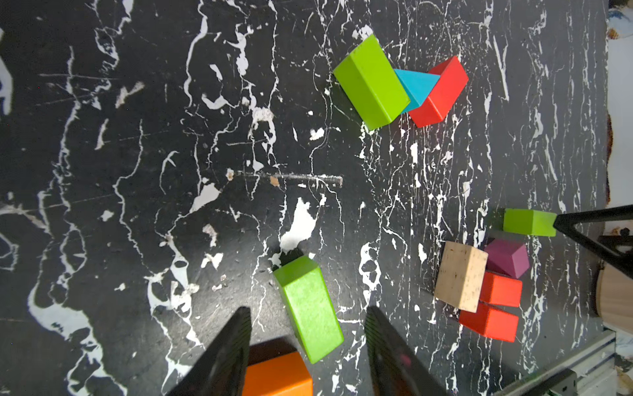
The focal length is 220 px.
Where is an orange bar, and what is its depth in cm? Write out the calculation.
Location: (499, 287)
Edge pixels: (498, 304), (504, 276)
Size in the image = √((504 − 498)² + (304 − 276)²) = 29 px
Actual size ≈ 2.9 cm
Distance from the camera = focal length × actual size / size in the image = 220 × 2.9 / 29 = 22.0 cm
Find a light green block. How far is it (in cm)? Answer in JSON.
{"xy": [526, 221], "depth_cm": 26.6}
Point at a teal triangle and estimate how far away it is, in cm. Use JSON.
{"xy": [418, 83], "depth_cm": 18.9}
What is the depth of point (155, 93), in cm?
14.2
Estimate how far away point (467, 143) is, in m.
0.260
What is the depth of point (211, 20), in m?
0.154
